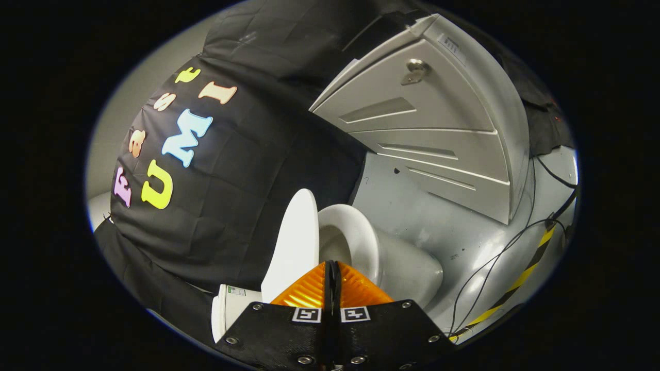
Question: Find the depth of the surface at (266, 308). Answer in centimeters.
Answer: ~6.3 centimetres

Question: Tell me the distance from the camera to the surface at (376, 179). Answer in centimeters.
Answer: ~102.5 centimetres

Question: Order the surface at (426, 240) and the surface at (356, 174) by distance to the camera: which is closest?
Answer: the surface at (426, 240)

Question: Find the real distance, not the image one, between the surface at (426, 240) and the surface at (356, 174). Answer in centimeters.
Answer: ~75.0 centimetres

Question: Next, the distance between the surface at (258, 285) and the surface at (376, 179). Answer in centimeters.
Answer: ~112.2 centimetres

Question: Tell me whether the surface at (422, 132) is closer to the camera than the surface at (258, 285). Write 1 for yes and 0 for no.
Answer: 1

Question: does the surface at (272, 189) exceed 200 centimetres in distance from the camera
Write 1 for yes and 0 for no.
Answer: 0

